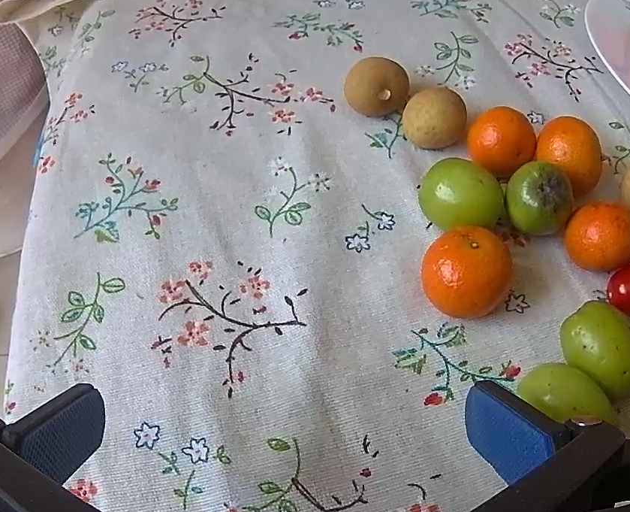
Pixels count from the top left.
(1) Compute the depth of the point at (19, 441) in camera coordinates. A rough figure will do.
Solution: 9 cm, roughly.
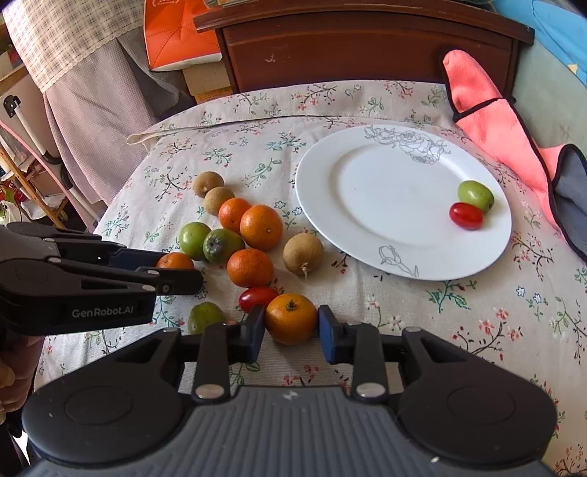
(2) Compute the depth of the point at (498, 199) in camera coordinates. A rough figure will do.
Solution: 20 cm, roughly.
